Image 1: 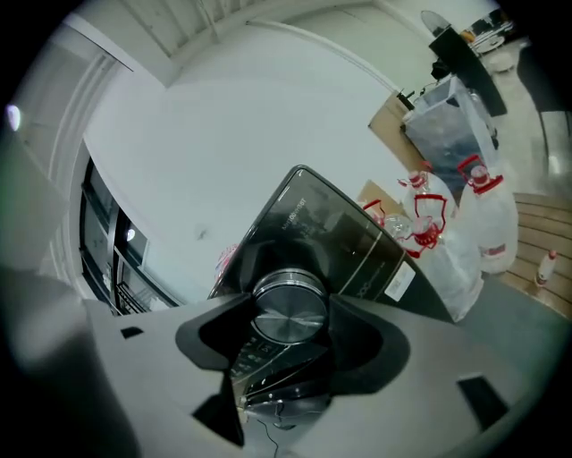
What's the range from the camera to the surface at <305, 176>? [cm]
10.3 centimeters

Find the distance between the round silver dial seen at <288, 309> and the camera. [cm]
9.0 centimeters

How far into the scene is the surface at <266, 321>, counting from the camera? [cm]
8.9 centimeters

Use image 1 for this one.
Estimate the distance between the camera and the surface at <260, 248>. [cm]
11.8 centimeters

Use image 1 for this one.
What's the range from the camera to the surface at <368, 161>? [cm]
80.2 centimeters

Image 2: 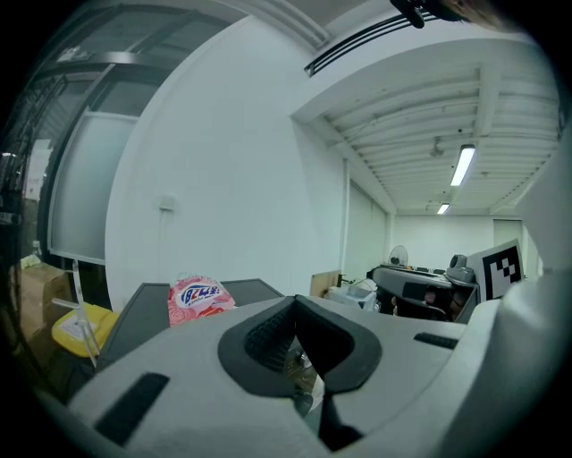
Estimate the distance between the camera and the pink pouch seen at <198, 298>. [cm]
35.4 centimeters

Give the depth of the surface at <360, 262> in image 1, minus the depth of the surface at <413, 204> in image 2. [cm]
-337.2 centimeters

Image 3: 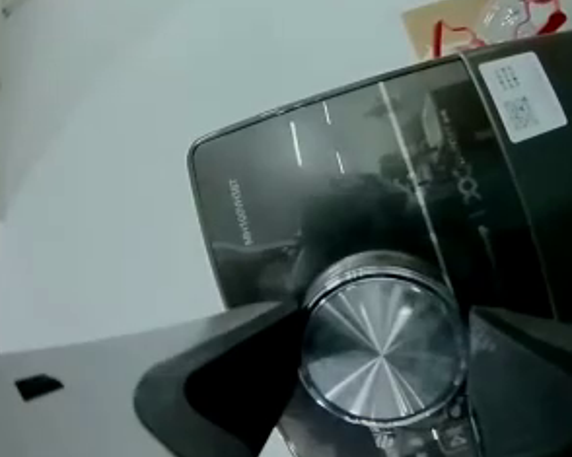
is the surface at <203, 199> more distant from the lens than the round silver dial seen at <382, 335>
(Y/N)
Y

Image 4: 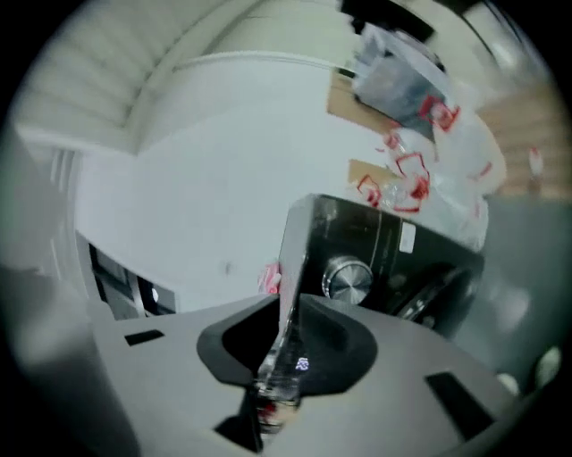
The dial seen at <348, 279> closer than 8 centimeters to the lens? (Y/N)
N

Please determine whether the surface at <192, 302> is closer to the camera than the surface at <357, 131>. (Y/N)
N

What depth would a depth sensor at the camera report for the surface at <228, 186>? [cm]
86.0 centimeters

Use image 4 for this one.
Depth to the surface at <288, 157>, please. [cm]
85.8 centimeters

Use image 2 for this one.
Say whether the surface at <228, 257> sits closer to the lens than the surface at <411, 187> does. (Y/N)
Y

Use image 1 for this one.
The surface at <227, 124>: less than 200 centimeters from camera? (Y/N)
Y

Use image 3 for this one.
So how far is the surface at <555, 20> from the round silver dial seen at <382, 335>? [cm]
33.8 centimeters

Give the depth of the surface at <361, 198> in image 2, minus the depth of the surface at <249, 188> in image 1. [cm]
179.0 centimeters

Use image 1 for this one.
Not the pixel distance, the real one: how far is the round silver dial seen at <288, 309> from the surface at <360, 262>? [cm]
7.2 centimeters

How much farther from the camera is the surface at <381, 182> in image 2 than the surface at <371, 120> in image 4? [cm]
193.9 centimeters

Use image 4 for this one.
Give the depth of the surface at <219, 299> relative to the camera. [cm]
96.9 centimeters

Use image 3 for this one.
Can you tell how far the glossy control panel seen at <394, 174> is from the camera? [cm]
10.9 centimeters

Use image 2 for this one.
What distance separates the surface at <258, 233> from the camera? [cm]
103.3 centimeters

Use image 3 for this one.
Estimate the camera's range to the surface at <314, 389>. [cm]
10.6 centimeters

